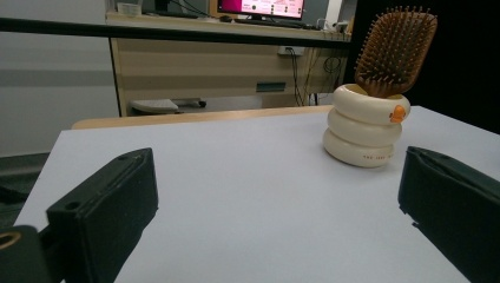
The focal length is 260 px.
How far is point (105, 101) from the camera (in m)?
1.301
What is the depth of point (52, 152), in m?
0.321
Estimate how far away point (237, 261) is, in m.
0.207
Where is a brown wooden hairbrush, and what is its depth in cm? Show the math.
Position in the image: (401, 32)
Edge pixels: (366, 39), (422, 62)
Apparent span = √((422 - 366)² + (62 - 39)²) = 61 px
Real span ≈ 8.1 cm
Depth = focal length × real span / apparent span = 260 × 8.1 / 61 = 34.5 cm
